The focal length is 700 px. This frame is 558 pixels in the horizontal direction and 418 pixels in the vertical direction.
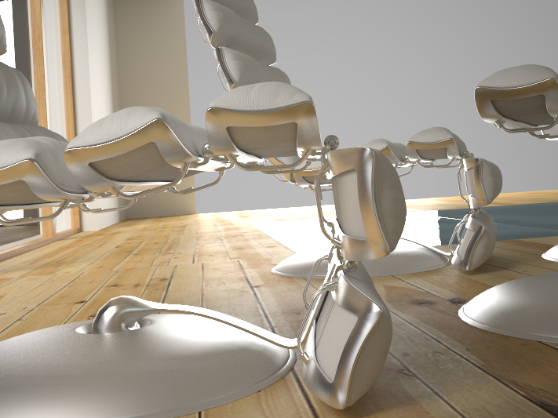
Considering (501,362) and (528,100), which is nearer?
(501,362)

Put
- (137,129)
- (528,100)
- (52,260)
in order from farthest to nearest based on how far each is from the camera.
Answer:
(52,260), (528,100), (137,129)

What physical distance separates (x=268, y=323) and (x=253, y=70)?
0.93m

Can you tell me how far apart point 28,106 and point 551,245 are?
180 cm

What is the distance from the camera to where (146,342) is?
974 millimetres

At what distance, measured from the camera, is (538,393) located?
83 centimetres

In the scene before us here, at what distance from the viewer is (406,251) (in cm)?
202

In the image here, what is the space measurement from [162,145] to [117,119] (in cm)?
6

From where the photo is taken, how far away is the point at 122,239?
407 centimetres

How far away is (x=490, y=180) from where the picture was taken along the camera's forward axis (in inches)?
69.4

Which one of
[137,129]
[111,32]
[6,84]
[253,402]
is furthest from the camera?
[111,32]

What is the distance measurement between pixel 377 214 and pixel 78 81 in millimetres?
4880

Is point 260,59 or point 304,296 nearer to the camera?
point 304,296

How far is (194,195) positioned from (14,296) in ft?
18.1

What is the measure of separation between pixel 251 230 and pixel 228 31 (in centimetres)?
218

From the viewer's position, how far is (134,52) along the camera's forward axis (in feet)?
24.1

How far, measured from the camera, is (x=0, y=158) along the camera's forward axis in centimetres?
79

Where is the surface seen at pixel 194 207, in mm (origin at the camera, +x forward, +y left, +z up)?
(7484, 909, 19)

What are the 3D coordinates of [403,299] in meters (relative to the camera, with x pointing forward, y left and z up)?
(1.51, -0.27, -0.20)

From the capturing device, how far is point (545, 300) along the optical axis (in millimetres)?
1154

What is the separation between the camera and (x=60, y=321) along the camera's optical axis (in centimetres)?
152

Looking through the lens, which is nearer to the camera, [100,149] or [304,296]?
[100,149]

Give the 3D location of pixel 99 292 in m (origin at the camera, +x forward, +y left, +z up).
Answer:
(1.93, 0.49, -0.23)
